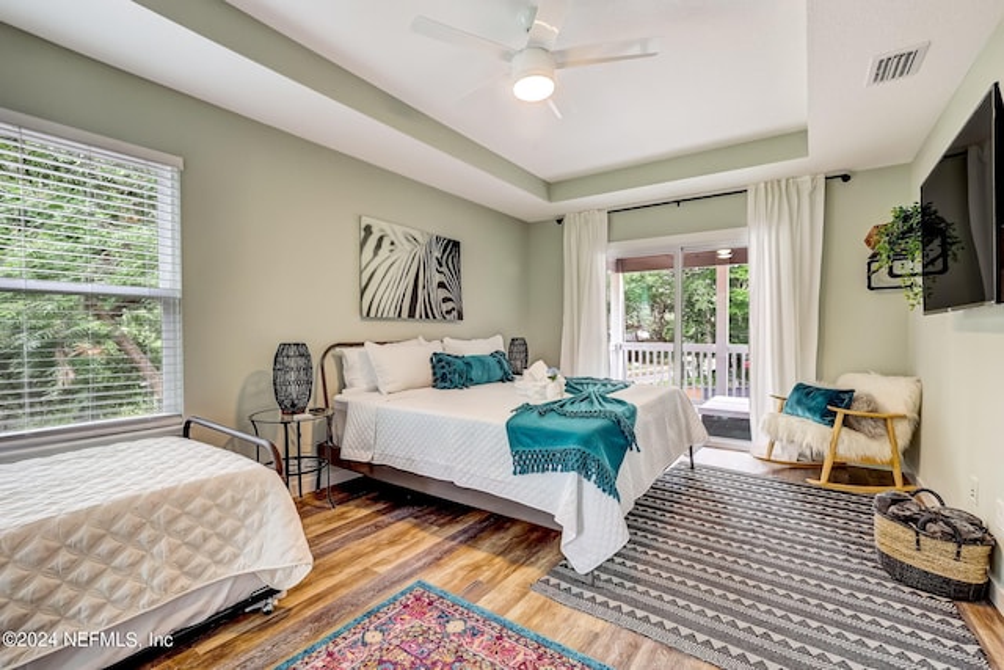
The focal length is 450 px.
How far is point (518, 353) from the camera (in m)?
4.60
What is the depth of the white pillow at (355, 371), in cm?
347.3
